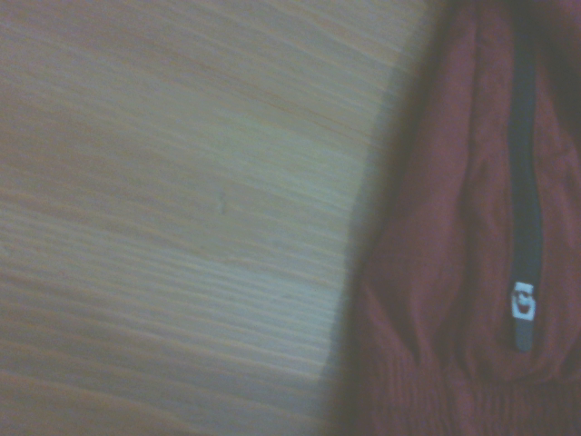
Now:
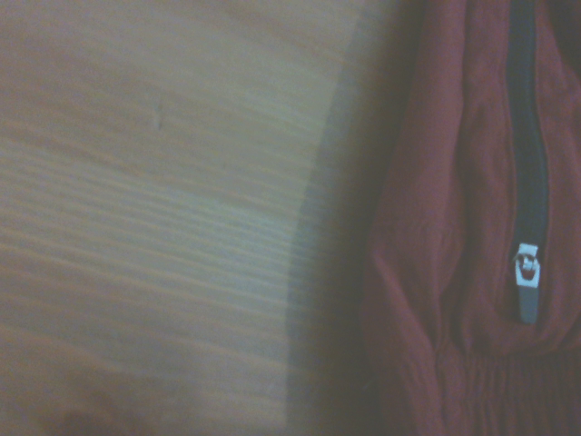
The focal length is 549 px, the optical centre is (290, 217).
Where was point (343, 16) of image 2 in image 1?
[371, 105]
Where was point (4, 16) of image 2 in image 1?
[95, 123]
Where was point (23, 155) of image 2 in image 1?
[114, 244]
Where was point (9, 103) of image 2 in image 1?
[102, 199]
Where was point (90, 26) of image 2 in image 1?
[165, 128]
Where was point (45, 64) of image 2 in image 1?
[130, 163]
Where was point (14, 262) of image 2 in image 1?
[109, 339]
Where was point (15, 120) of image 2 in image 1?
[107, 214]
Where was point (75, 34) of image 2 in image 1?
[153, 135]
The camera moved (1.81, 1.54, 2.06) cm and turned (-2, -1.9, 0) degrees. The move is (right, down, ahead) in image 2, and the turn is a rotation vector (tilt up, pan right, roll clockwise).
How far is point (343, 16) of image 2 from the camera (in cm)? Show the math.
Same point in image 1: (371, 105)
Lens distortion: small
Corrected for the turn = (371, 105) rotated by (2, 1.9, 0) degrees = (390, 84)
Disparity in y = 84 - 16 = 68 px
Pixels from centre = 84 - 217 = -133 px
Depth = (focal length * move down - pixels from centre * move ahead) / disparity = (549 * 1.54 - (-133) * 2.06) / 68 = (845.46 - (-273.98)) / 68 = 1119.44 / 68 = 16.5 cm
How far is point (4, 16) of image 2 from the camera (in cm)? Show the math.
Same point in image 1: (95, 123)
Lens distortion: small
Corrected for the turn = (95, 123) rotated by (2, 1.9, 0) degrees = (114, 104)
Disparity in x = 114 - 4 = 110 px
Pixels from centre = 114 - 290 = -176 px
Depth = (focal length * move right - pixels from centre * move ahead) / disparity = (549 * 1.81 - (-176) * 2.06) / 110 = (993.69 - (-362.56)) / 110 = 1356.25 / 110 = 12.3 cm
